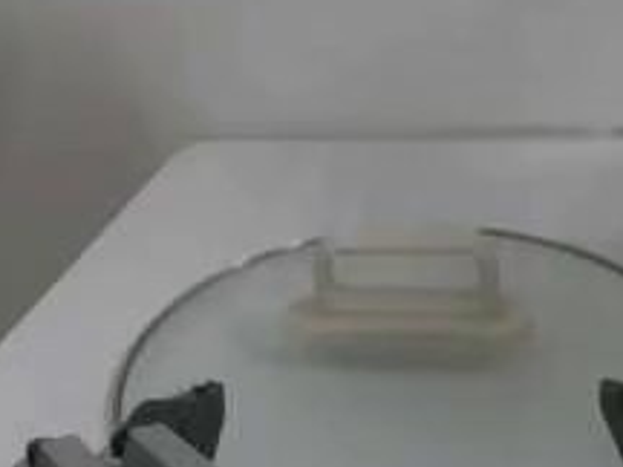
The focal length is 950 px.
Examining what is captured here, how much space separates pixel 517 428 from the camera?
0.42m

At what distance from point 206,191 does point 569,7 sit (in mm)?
305

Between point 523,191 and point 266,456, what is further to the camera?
point 523,191

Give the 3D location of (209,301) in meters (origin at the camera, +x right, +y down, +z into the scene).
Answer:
(-0.057, 0.037, 0.541)

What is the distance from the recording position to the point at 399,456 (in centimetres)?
40.8

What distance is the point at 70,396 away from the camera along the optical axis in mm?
476

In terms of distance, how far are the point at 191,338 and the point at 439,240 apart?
0.15 m

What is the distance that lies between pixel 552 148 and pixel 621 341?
10.94 inches

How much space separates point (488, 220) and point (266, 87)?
9.96 inches

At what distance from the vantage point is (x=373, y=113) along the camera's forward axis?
0.77 m

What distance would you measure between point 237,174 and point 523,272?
265 millimetres

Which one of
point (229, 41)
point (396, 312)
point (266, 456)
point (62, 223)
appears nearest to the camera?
point (266, 456)

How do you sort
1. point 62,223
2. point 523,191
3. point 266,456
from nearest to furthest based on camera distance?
point 266,456, point 523,191, point 62,223

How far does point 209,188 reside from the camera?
70.5 centimetres

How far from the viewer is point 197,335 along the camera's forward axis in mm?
510

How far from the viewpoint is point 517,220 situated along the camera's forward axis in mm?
606

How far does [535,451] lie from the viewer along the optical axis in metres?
0.40

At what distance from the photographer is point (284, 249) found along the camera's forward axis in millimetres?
592

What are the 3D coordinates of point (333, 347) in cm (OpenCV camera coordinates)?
(1.2, 5.7, 48.6)

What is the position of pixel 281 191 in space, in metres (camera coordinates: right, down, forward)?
(-0.021, -0.031, 0.687)

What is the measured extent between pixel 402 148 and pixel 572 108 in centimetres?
13.7

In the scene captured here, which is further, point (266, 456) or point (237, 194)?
point (237, 194)

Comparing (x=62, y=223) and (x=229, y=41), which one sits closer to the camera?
(x=229, y=41)
